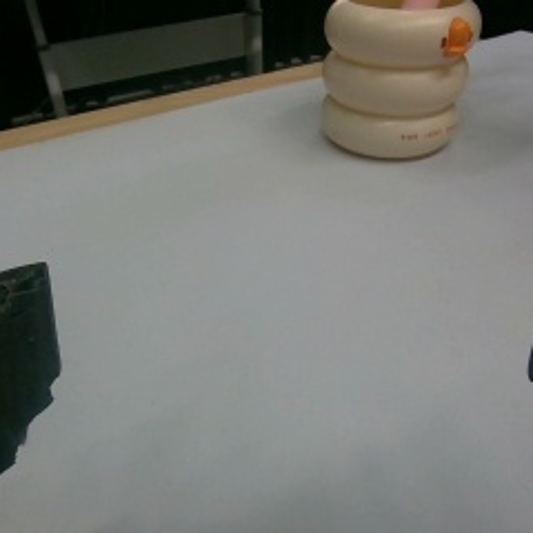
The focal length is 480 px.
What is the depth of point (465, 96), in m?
0.446
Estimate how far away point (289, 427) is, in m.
0.187
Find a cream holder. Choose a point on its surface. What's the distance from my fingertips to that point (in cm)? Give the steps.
Where the fingertips would meet: pixel (289, 299), depth ~ 11.4 cm
Cream holder: pixel (398, 76), depth ~ 31.3 cm
Ahead = object depth - fingertip depth = 31.3 - 11.4 = 19.9 cm
Right of the fingertips ~ 8.8 cm
Down from the fingertips ~ -13.2 cm
Total distance = sqrt(ahead**2 + right**2 + down**2) = sqrt(19.9**2 + 8.8**2 + (-13.2)**2) = 25.4 cm
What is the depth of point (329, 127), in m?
0.366
